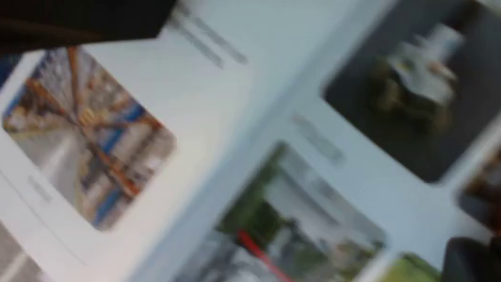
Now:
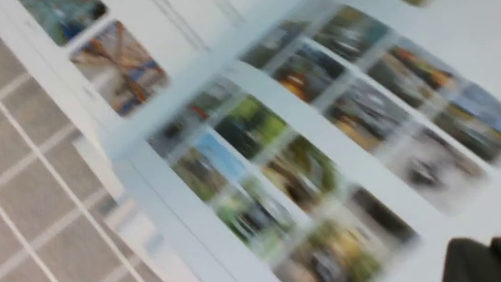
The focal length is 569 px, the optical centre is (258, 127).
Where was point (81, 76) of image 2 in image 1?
[23, 157]
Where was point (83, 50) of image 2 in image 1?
[19, 105]
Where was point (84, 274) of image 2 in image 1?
out of view
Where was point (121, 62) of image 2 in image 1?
[82, 119]
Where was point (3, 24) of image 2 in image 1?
out of view
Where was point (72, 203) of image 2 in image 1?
out of view
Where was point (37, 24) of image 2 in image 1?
out of view
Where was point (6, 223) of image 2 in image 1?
out of view
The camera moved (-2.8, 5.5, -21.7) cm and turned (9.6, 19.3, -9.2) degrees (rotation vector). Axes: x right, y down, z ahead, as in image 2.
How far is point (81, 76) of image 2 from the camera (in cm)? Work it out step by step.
Same point in image 1: (23, 157)
Lens distortion: small
Corrected for the turn = (23, 157) rotated by (-9.6, -19.3, 9.2) degrees = (-269, 207)
Parallax in x = -269 - 81 = -350 px
Pixels from centre = -269 - 258 = -527 px
Depth = (focal length * move right - pixels from centre * move ahead) / parallax = (569 * (-2.8) - (-527) * (-21.7)) / (-350) = (-1593.2 - 11435.9) / (-350) = -13029.1 / (-350) = 37.2 cm
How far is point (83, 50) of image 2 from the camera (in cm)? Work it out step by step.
Same point in image 1: (19, 105)
Lens distortion: small
Corrected for the turn = (19, 105) rotated by (-9.6, -19.3, 9.2) degrees = (-256, 142)
Parallax in x = -256 - 83 = -339 px
Pixels from centre = -256 - 258 = -514 px
Depth = (focal length * move right - pixels from centre * move ahead) / parallax = (569 * (-2.8) - (-514) * (-21.7)) / (-339) = (-1593.2 - 11153.8) / (-339) = -12747 / (-339) = 37.6 cm
